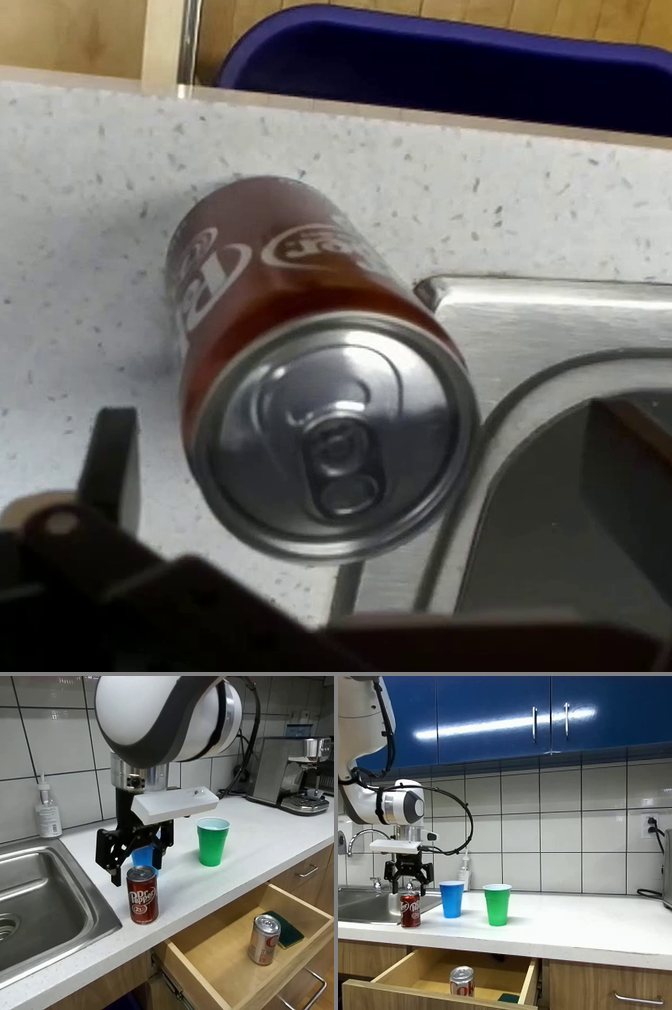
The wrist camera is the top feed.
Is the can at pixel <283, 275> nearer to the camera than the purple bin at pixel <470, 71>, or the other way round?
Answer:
the can
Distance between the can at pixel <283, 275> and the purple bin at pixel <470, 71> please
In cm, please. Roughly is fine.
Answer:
54 cm
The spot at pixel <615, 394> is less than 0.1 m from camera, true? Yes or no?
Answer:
no
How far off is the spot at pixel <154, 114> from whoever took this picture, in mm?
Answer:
230 mm
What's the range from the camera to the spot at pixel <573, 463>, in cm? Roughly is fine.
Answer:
32 cm
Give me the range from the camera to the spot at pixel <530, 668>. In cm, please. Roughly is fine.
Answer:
9 cm
